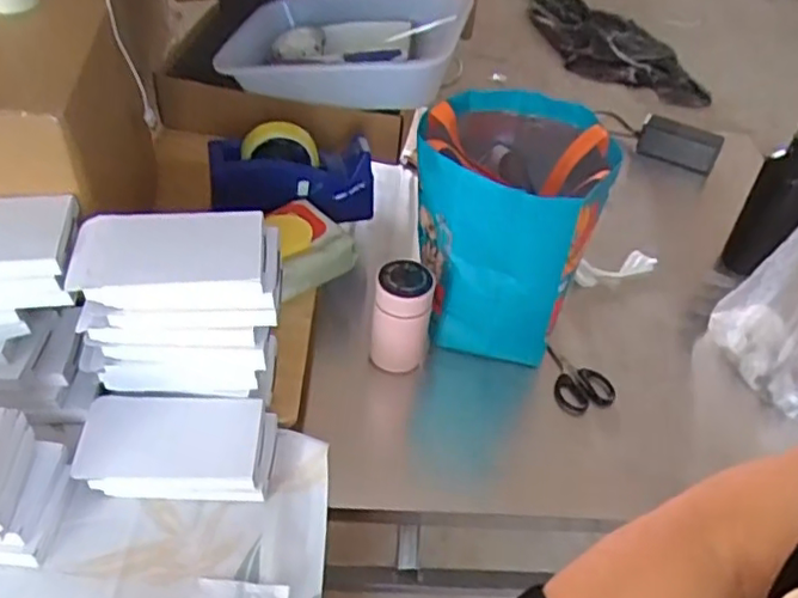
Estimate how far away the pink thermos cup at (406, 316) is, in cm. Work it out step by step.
Edges: (408, 259), (393, 373)
Physical size ≈ 12.8 cm
Size in the image = √((408 - 393)² + (373 - 259)²) = 115 px
Focal length ≈ 690 px
Depth = focal length · physical size / size in the image = 690 · 12.8 / 115 = 76.8 cm
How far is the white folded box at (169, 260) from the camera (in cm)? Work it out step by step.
Edges: (66, 271), (276, 267)
Physical size ≈ 17.9 cm
Size in the image = √((276 - 66)² + (271 - 267)²) = 210 px
Depth = focal length · physical size / size in the image = 690 · 17.9 / 210 = 58.8 cm
